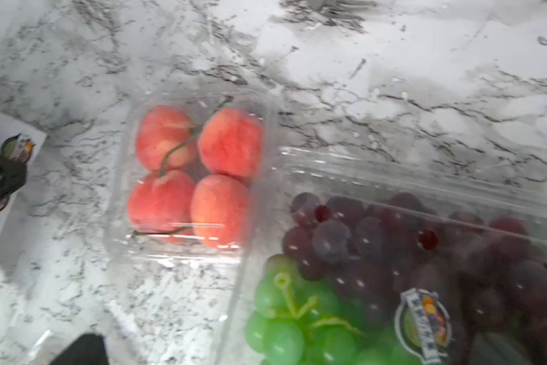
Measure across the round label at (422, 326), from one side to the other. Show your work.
Actual size ≈ 2.2 cm
Opposite edges: (394, 326), (451, 326)
Size in the image = 451 − 394 = 57 px
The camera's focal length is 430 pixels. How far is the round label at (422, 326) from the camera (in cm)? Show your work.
Depth = focal length × actual size / size in the image = 430 × 2.2 / 57 = 16.6 cm
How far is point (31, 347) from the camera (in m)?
0.286
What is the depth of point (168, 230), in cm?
25.5
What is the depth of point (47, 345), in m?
0.284
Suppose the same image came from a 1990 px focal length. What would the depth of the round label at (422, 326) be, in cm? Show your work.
Depth = focal length × actual size / size in the image = 1990 × 2.2 / 57 = 76.8 cm
